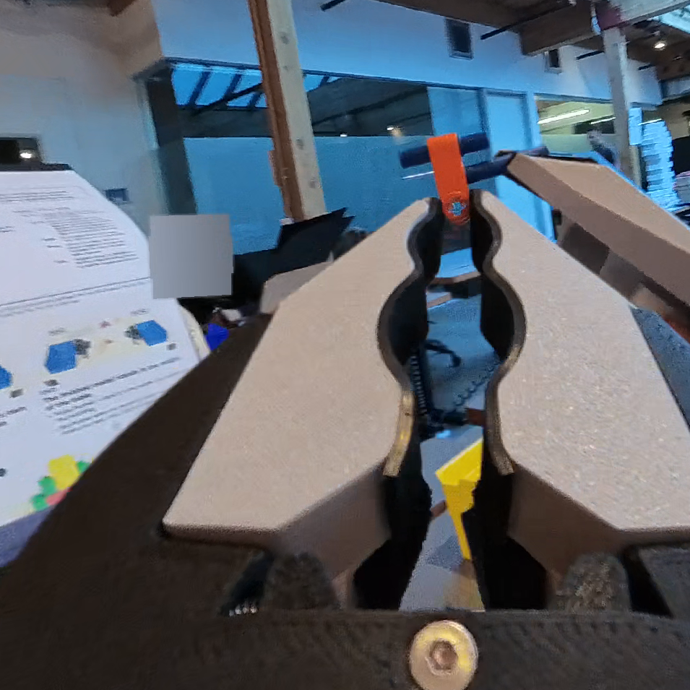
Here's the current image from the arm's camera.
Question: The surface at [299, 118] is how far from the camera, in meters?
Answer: The distance between the lens and the surface at [299, 118] is 3.363 meters.

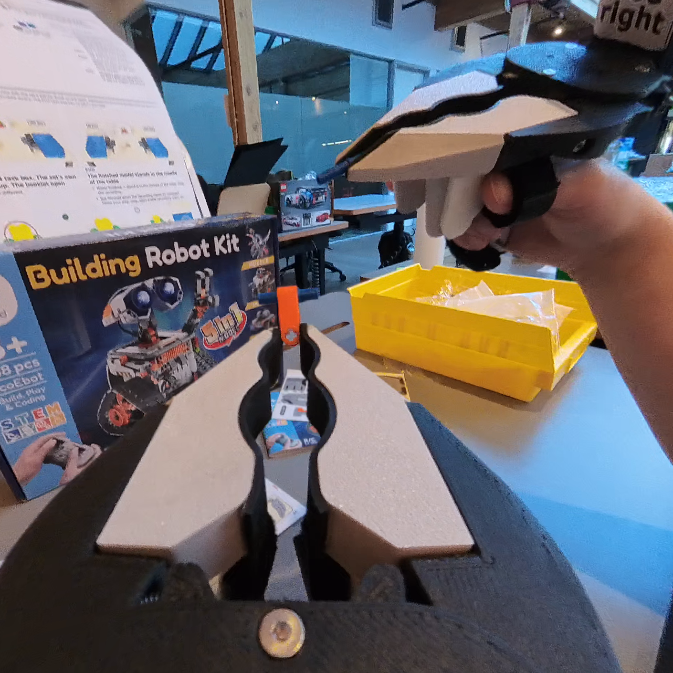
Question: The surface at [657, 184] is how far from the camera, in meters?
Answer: The distance between the lens and the surface at [657, 184] is 1.766 meters.

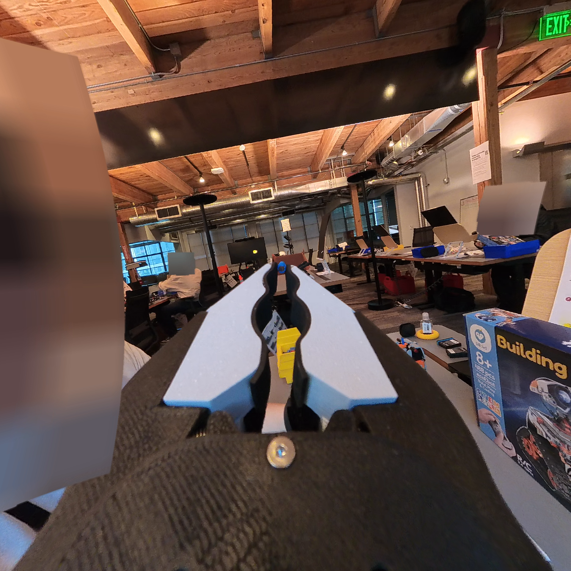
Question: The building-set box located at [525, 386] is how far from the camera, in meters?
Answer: The distance between the lens and the building-set box located at [525, 386] is 0.332 meters.

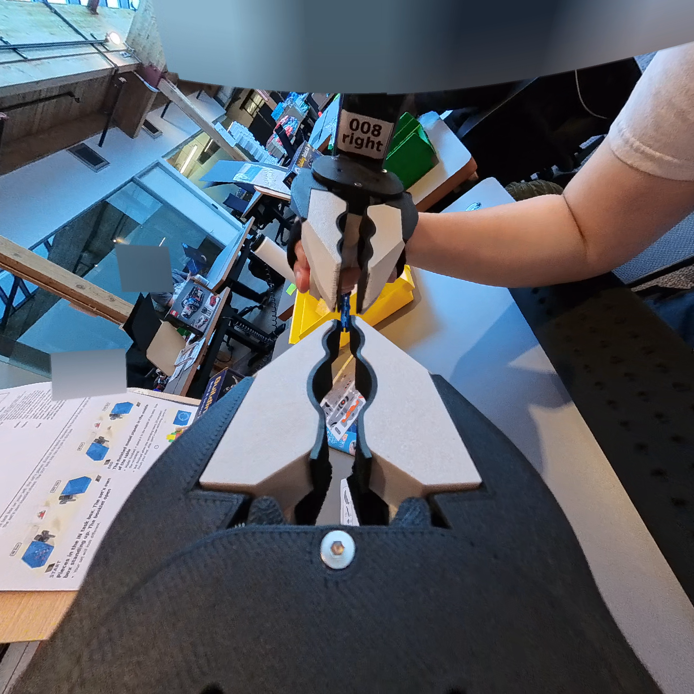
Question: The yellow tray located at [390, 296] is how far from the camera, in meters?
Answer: The distance between the lens and the yellow tray located at [390, 296] is 0.579 meters.

